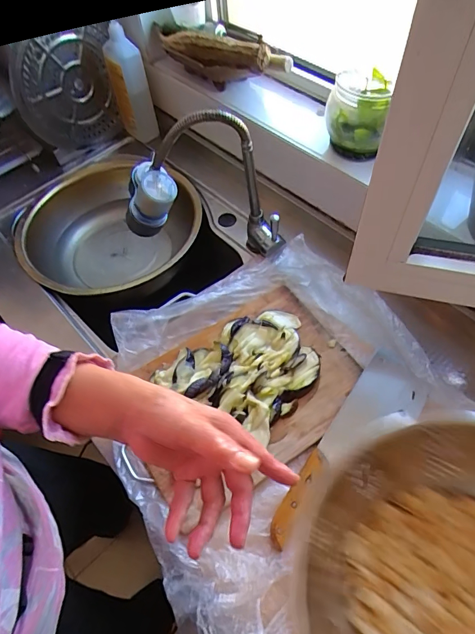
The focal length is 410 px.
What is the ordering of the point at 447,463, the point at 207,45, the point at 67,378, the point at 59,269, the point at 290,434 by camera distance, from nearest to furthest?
the point at 447,463, the point at 67,378, the point at 290,434, the point at 207,45, the point at 59,269

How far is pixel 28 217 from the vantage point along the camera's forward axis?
34.26 inches

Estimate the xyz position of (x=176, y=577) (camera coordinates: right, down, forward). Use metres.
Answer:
(-0.072, 0.312, 0.486)

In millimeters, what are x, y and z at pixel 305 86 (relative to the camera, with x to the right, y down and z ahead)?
(136, -462, 816)

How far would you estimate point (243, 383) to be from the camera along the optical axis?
58.3 cm

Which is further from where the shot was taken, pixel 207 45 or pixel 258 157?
pixel 258 157

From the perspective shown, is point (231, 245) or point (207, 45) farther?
point (231, 245)

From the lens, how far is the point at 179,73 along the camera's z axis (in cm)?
80.2

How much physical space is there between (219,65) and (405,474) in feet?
2.319

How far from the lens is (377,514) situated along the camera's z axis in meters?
0.327

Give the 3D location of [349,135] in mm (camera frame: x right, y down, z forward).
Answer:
(176, -284, 638)

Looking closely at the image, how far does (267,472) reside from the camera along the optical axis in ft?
1.176

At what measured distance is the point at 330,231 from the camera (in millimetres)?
751

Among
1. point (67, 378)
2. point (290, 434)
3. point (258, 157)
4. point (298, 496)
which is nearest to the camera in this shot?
point (67, 378)

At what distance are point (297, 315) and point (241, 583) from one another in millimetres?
375

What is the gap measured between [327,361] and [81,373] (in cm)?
37.8

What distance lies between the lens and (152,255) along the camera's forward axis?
944 millimetres

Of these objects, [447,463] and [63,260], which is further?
[63,260]

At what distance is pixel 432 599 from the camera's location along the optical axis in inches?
11.52

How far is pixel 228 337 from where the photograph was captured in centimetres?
62.8

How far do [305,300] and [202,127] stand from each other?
429 mm

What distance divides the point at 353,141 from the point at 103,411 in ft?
1.772

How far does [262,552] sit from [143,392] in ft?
1.007
